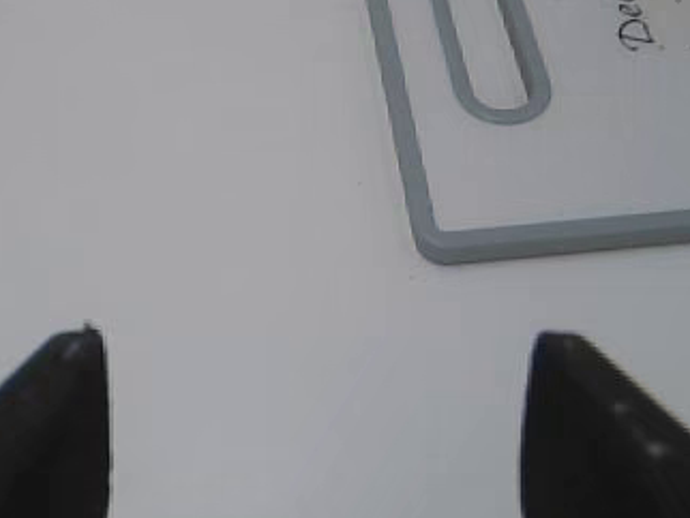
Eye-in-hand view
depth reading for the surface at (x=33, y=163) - 42.1 centimeters
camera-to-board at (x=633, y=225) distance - 39.6 centimeters
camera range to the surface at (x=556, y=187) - 40.7 centimeters
